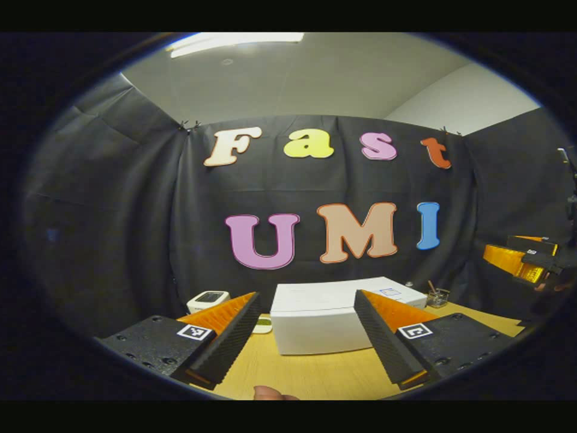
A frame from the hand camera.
**What's the as-the-crow-flies distance from the spot at pixel 223,283 to the spot at pixel 202,133?
Options: 1.135 m | 0.431 m | 1.843 m | 0.699 m**
0.699 m

**Distance between the spot at pixel 227,254 and the spot at pixel 391,248 please
Options: 0.572 m | 5.984 m | 2.735 m | 1.250 m**
0.572 m

**Please estimate how far the spot at pixel 276,224 lies from the spot at pixel 249,135.
Options: 0.748 m | 0.222 m | 0.407 m**
0.407 m

**What is the depth value of the spot at pixel 249,135?
Options: 0.674 m | 0.075 m | 0.155 m | 0.324 m**
0.674 m

**Find the distance between the spot at pixel 202,133 and the camera.
Options: 1.475 m | 0.706 m**
0.706 m

**In this photo, does the spot at pixel 404,280 lie less than 0.9 m from the point the shot was taken from?
Options: Yes | No**
Yes

